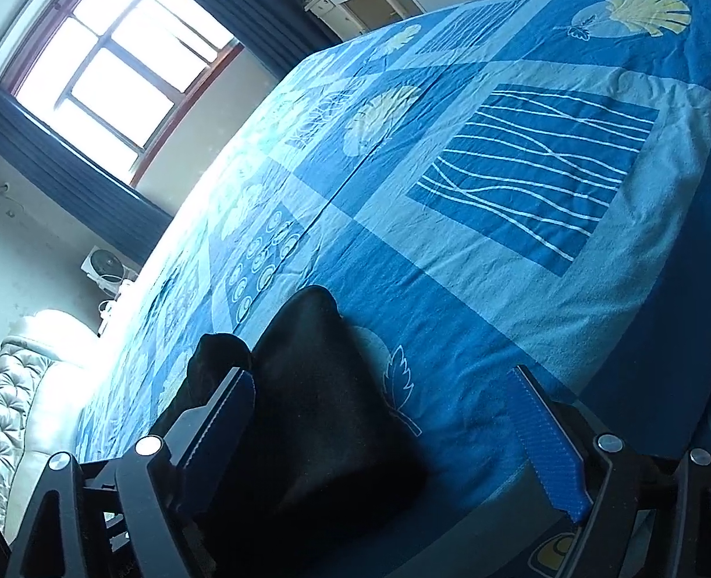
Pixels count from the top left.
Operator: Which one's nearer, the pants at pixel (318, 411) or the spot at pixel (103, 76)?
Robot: pants at pixel (318, 411)
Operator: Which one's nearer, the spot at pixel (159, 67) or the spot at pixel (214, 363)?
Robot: spot at pixel (214, 363)
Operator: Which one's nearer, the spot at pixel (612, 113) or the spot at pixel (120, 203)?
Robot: spot at pixel (612, 113)
